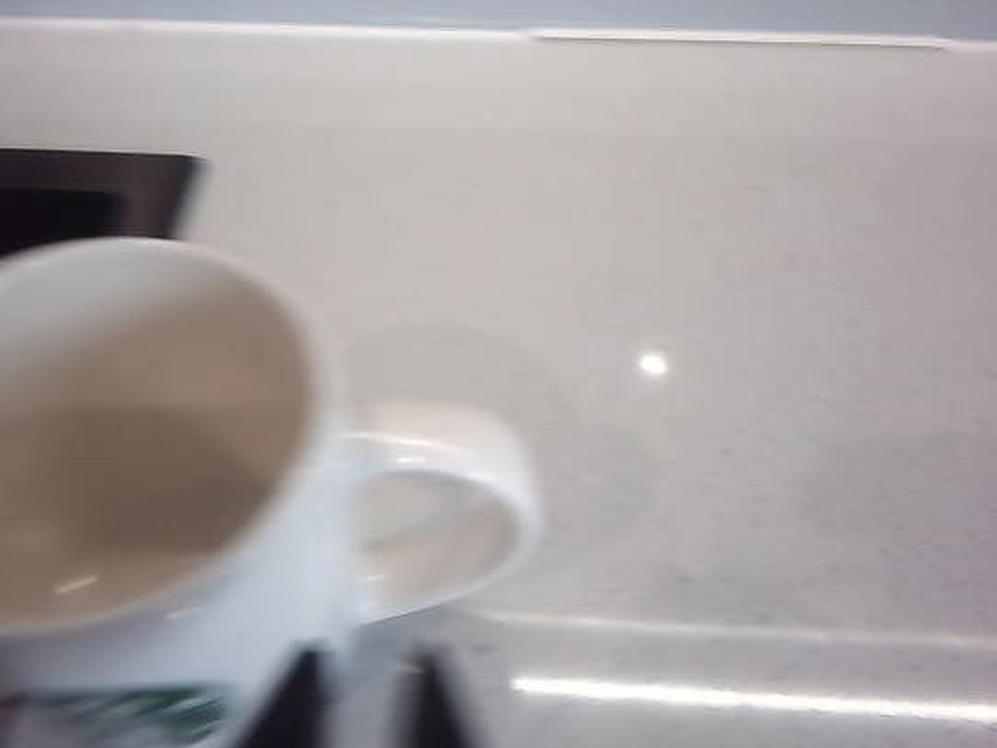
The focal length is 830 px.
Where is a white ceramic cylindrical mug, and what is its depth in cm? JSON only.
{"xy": [182, 386], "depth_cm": 18.6}
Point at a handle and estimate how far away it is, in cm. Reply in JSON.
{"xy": [434, 547], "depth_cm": 22.2}
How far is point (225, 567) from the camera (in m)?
0.127
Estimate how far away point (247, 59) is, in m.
0.385
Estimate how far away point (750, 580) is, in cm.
22.1
